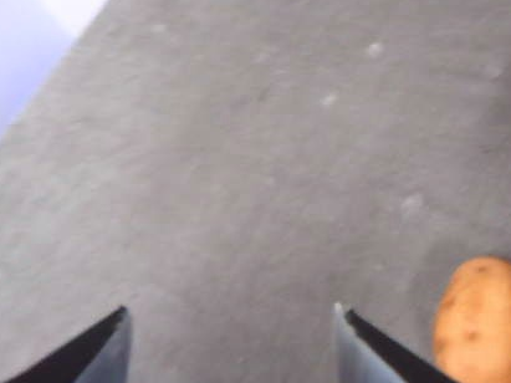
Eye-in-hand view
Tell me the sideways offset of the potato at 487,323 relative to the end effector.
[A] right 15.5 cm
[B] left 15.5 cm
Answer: A
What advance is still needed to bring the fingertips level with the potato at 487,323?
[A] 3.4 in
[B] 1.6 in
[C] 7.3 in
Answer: C
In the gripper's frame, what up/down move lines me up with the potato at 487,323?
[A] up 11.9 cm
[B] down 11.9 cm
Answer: B
